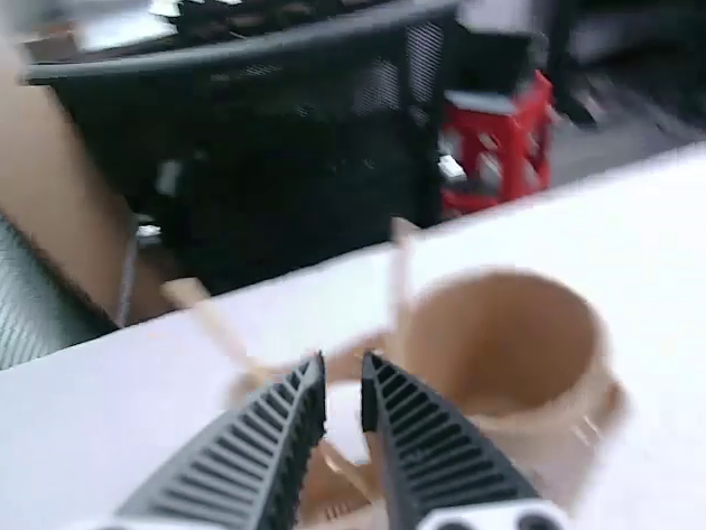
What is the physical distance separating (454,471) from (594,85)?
2502mm

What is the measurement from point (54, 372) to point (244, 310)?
17.8cm

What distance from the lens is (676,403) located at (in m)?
0.34

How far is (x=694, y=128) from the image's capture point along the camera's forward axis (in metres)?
1.86

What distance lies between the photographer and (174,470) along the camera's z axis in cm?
8.8

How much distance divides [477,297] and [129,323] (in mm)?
1154

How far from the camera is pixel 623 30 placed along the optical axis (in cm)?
226.0

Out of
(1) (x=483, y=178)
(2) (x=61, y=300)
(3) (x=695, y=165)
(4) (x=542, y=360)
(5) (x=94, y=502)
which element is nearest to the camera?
(4) (x=542, y=360)

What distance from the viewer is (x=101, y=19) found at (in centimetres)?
156.4

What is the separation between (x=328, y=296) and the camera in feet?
1.55

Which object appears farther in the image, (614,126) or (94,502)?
(614,126)

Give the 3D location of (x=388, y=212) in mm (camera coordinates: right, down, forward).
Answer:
(57, -85, 820)

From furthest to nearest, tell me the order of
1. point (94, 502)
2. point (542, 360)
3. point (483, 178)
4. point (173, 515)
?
point (483, 178), point (94, 502), point (542, 360), point (173, 515)

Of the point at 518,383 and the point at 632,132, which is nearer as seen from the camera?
the point at 518,383

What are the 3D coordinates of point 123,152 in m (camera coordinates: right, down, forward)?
(-0.286, -0.140, 0.637)

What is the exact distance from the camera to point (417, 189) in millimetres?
814

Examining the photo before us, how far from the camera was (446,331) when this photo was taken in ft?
0.75

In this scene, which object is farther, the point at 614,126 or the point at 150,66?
the point at 614,126

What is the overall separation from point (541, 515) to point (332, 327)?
374 millimetres

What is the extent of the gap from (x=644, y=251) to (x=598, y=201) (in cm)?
8.1

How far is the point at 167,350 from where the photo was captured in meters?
0.46

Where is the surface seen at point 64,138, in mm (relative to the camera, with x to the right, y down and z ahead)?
(-709, -311, 1254)
